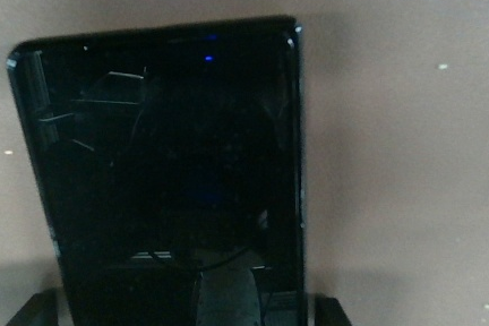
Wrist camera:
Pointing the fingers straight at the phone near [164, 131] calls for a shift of 3 millimetres left and 70 millimetres up.
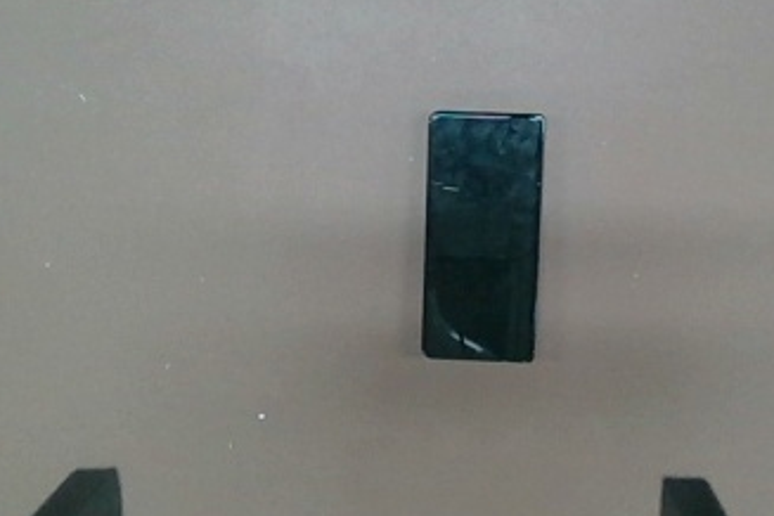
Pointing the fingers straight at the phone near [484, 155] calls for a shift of 29 millimetres right and 18 millimetres up.
